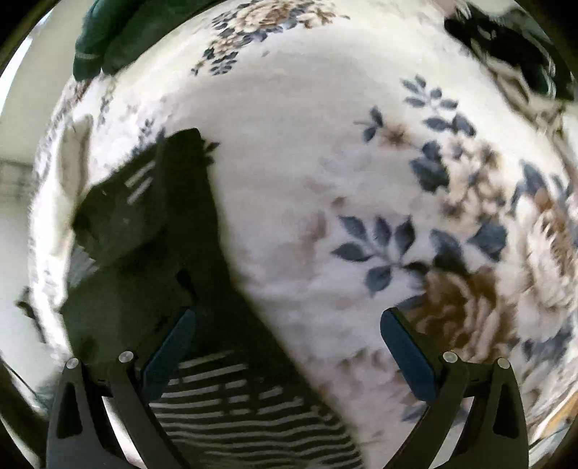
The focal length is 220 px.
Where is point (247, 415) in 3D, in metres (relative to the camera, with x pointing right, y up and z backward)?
(-0.043, -0.177, -0.176)

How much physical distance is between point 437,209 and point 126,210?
0.347 m

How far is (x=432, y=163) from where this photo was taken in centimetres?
16.1

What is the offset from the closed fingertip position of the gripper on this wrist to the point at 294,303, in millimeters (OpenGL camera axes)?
(3, -13, -49)

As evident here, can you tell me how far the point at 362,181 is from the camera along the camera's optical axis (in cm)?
17.6

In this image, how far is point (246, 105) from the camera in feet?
0.708

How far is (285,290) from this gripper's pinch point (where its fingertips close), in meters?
0.051

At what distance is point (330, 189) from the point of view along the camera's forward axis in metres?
0.184

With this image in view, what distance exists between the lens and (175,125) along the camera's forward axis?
0.242 metres

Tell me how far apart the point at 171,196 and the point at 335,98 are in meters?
0.194

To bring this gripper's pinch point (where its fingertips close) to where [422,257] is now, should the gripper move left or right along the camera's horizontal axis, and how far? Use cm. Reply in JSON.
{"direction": "right", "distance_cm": 10.7}

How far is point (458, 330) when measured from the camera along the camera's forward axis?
147 mm

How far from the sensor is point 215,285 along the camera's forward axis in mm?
194

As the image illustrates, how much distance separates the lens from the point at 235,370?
18.3 cm

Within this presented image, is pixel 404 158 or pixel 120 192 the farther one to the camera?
pixel 120 192

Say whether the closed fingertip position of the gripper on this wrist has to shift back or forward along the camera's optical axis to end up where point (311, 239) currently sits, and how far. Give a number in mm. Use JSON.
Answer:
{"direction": "forward", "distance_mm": 51}

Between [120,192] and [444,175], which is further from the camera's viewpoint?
[120,192]

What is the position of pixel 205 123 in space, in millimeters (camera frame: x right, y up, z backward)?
(-99, 142, -225)

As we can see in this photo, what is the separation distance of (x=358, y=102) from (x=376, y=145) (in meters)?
0.053

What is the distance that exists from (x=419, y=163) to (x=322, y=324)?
16.1 centimetres

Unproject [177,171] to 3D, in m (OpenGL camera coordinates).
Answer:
(-0.116, 0.074, -0.204)

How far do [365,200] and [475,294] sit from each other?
0.134 metres

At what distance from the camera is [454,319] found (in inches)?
5.85

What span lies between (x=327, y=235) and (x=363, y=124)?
111 mm
